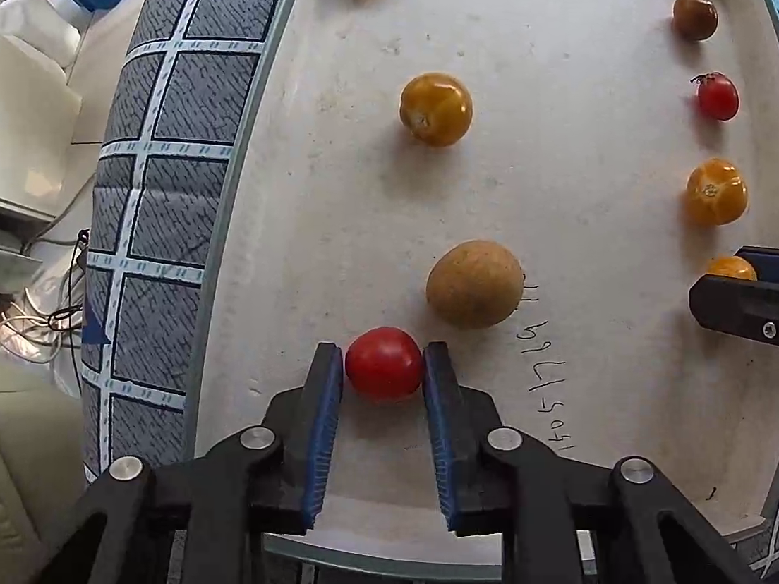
In reality, the red tomato at (384,365) is 0.02 m wide.
